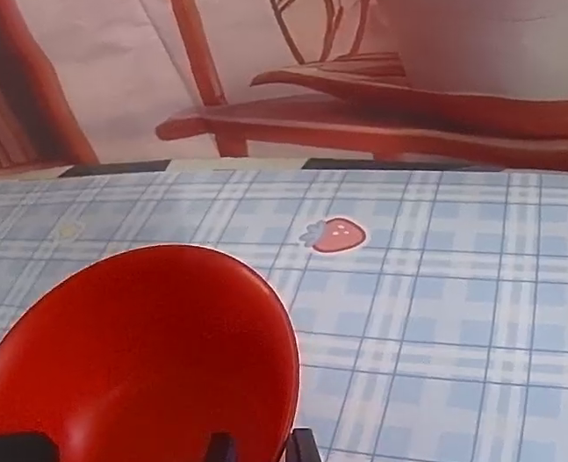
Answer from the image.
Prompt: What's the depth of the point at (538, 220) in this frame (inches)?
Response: 11 in

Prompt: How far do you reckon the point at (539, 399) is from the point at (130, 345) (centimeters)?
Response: 15 cm

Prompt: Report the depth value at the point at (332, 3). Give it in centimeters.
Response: 39 cm

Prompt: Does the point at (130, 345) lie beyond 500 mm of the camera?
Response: no

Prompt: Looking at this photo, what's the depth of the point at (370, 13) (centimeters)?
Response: 38 cm

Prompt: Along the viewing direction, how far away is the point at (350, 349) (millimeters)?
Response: 261 mm

